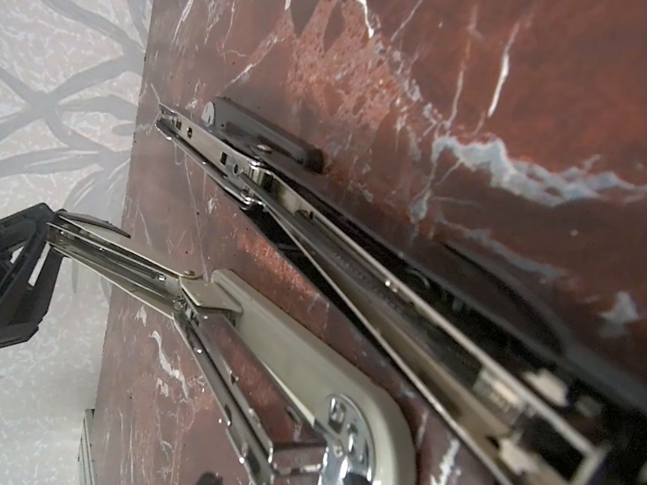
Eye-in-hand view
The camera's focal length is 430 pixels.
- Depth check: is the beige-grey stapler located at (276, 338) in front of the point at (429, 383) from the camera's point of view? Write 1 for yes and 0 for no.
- 0
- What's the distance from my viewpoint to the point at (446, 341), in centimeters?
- Somewhere near 8.1 cm.
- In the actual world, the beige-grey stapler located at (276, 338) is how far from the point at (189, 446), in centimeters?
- Around 13.6 cm, point to point.
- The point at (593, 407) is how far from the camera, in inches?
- The depth is 2.5 in.
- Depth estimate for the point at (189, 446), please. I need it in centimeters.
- Close to 25.5 cm.
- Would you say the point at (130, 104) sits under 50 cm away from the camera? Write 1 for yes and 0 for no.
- 0
